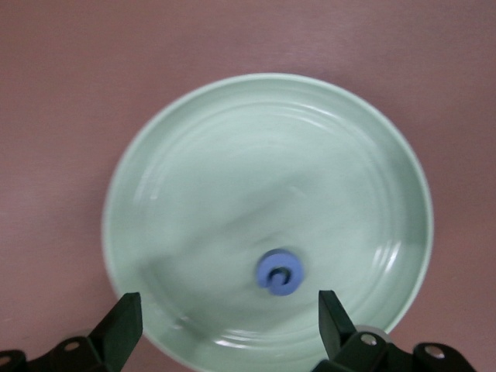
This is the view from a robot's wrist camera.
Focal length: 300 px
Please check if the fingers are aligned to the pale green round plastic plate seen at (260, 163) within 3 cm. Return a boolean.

False

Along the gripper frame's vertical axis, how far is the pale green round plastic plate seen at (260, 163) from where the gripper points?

7.1 cm up

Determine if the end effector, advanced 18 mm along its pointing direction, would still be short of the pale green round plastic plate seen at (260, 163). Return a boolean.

True

